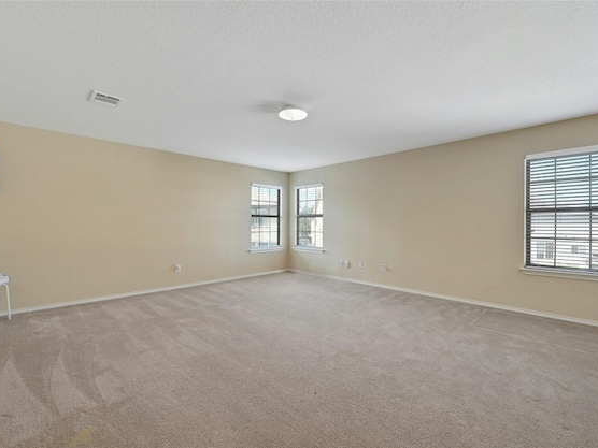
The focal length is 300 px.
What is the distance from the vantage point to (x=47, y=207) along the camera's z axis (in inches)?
160

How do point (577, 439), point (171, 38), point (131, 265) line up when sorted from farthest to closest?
1. point (131, 265)
2. point (171, 38)
3. point (577, 439)

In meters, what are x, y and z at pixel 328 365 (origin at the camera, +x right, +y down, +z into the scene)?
(0.25, 1.20, 2.50)

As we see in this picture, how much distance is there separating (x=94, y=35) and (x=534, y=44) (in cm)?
308

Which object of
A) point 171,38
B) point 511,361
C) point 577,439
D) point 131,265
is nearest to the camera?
point 577,439

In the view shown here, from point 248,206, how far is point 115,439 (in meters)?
5.09

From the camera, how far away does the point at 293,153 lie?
533cm

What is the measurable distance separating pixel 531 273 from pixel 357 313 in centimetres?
234

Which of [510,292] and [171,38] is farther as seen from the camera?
[510,292]

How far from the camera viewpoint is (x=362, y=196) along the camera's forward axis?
578 centimetres

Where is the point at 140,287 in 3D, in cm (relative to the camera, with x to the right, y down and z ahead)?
(-262, 105, 489)

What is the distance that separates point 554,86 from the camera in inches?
107

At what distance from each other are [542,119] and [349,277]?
390 centimetres

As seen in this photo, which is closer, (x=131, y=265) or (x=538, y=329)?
(x=538, y=329)

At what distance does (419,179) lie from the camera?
498 centimetres

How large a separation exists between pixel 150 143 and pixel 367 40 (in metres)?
3.91

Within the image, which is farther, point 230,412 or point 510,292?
point 510,292

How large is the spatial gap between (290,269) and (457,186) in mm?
4126

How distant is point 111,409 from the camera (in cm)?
190

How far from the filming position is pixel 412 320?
3627 millimetres

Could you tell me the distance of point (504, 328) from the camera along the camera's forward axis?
3.38 meters

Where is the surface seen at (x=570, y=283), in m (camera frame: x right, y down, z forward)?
(3.33, 0.72, 3.60)

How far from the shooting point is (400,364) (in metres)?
2.52
